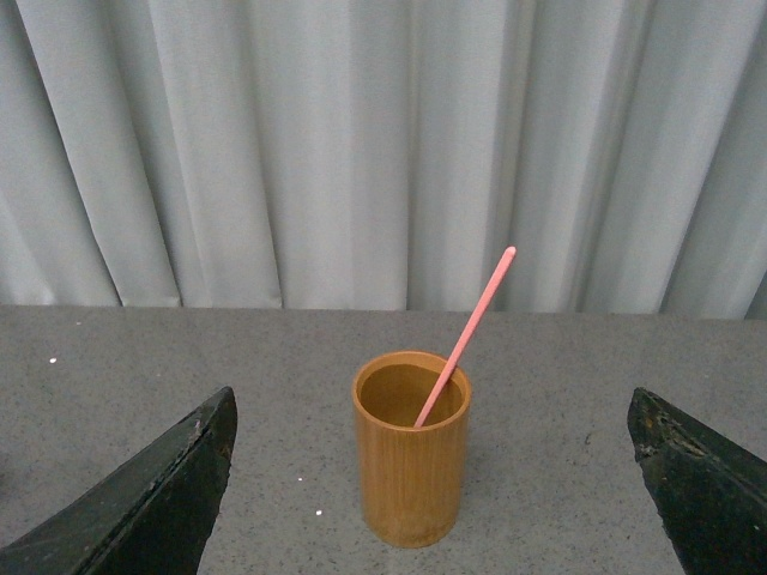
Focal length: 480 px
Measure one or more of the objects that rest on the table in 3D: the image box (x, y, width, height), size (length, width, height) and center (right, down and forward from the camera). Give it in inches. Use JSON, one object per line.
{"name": "brown cup", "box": [352, 351, 119, 196], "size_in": [3.1, 3.1, 5.0], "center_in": [0.8, 5.0, 14.2]}

